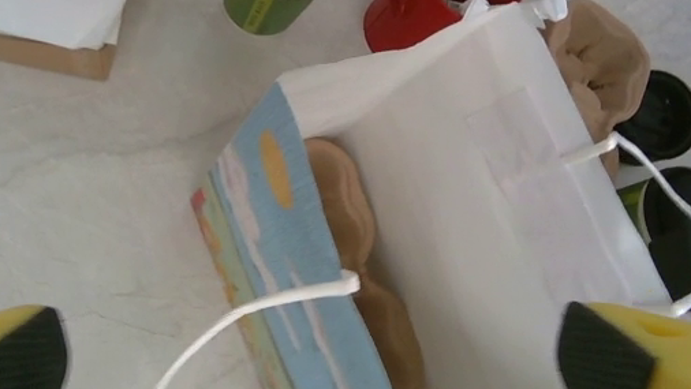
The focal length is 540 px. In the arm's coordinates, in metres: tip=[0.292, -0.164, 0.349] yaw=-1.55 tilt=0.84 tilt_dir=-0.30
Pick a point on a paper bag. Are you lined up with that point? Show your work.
Paper bag: at (459, 124)
Spot straight below the gripper: (156, 320)
Offset right in the image ~ 0.122 m
Offset up in the image ~ 0.092 m
Image right, in the arm's axes = (cos(yaw), sin(yaw)) = (cos(-1.55), sin(-1.55)) = (0.021, -1.000)
Image up, in the arm's axes = (-sin(yaw), cos(yaw)) = (1.000, 0.021)
Move = offset right * image right + offset up * image up = 0.122 * (0.021, -1.000) + 0.092 * (1.000, 0.021) = (0.095, -0.120) m
Target = tip + move = (0.292, -0.164) + (0.095, -0.120) = (0.387, -0.284) m
Length of the move = sqrt(0.095**2 + (-0.120)**2) = 0.153 m
Lined up (within 0.02 m)? 0.153 >= 0.02, so no
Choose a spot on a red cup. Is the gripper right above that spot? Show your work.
Red cup: at (407, 11)
Spot straight below the gripper: (156, 320)
Offset right in the image ~ 0.171 m
Offset up in the image ~ 0.237 m
Image right, in the arm's axes = (cos(yaw), sin(yaw)) = (cos(-1.55), sin(-1.55)) = (0.021, -1.000)
Image up, in the arm's axes = (-sin(yaw), cos(yaw)) = (1.000, 0.021)
Move = offset right * image right + offset up * image up = 0.171 * (0.021, -1.000) + 0.237 * (1.000, 0.021) = (0.241, -0.166) m
Target = tip + move = (0.292, -0.164) + (0.241, -0.166) = (0.533, -0.330) m
Length of the move = sqrt(0.241**2 + (-0.166)**2) = 0.293 m
Lined up (within 0.02 m)? 0.293 >= 0.02, so no
